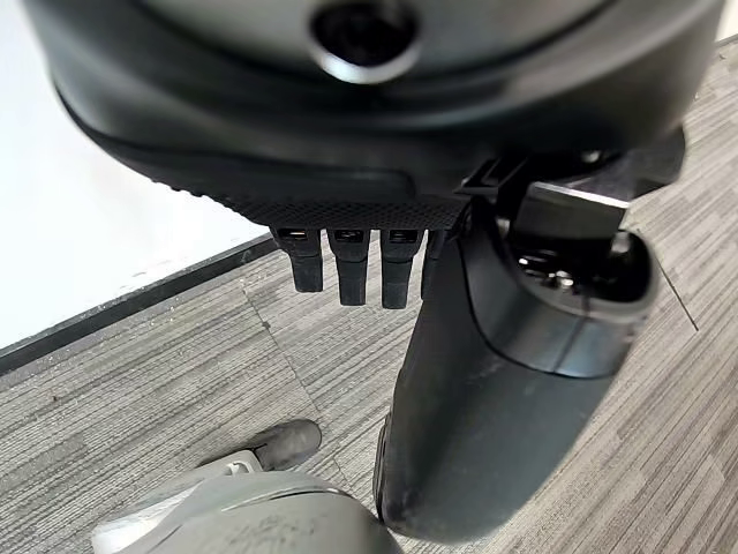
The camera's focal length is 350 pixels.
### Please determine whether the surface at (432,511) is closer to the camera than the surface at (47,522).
Yes.

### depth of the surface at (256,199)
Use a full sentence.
In camera coordinates, the surface at (256,199) has a depth of 67 millimeters.

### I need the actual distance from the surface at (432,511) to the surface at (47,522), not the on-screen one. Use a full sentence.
Going straight from the surface at (432,511) to the surface at (47,522) covers 635 millimeters.

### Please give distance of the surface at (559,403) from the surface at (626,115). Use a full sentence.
As the crow flies, the surface at (559,403) to the surface at (626,115) is 43 millimeters.

